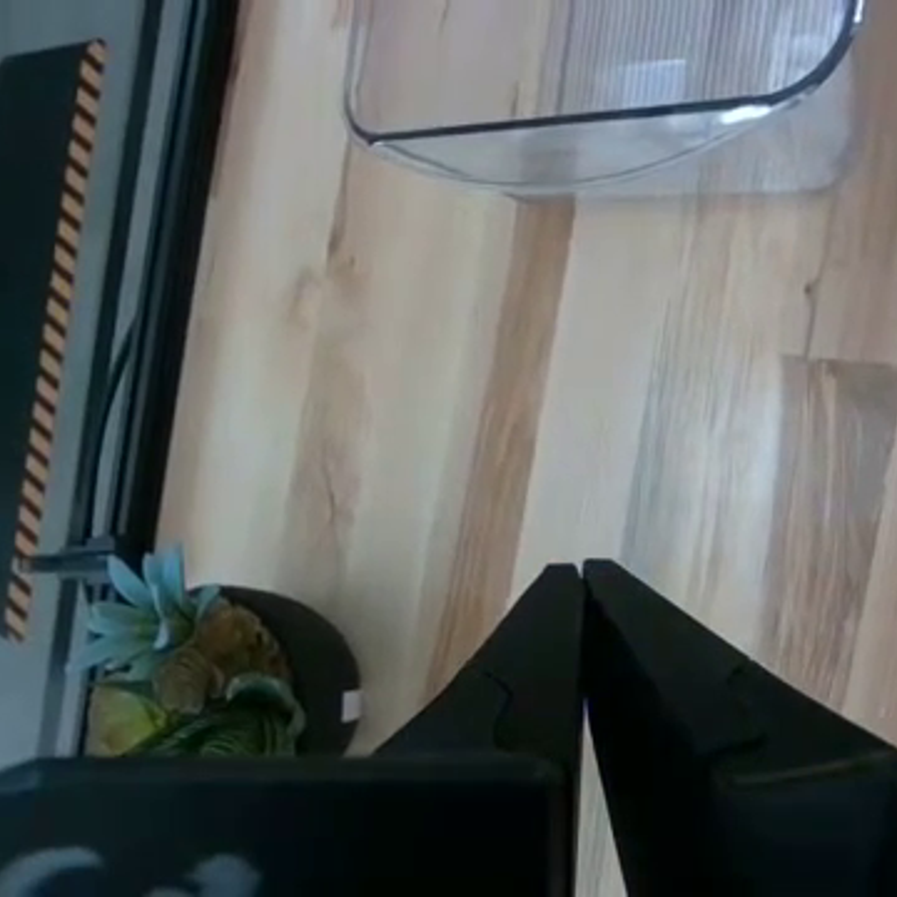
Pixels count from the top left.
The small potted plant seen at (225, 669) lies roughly 221 millimeters from the fingertips.
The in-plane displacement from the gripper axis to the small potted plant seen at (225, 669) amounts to 111 millimeters to the left and 117 millimeters down.
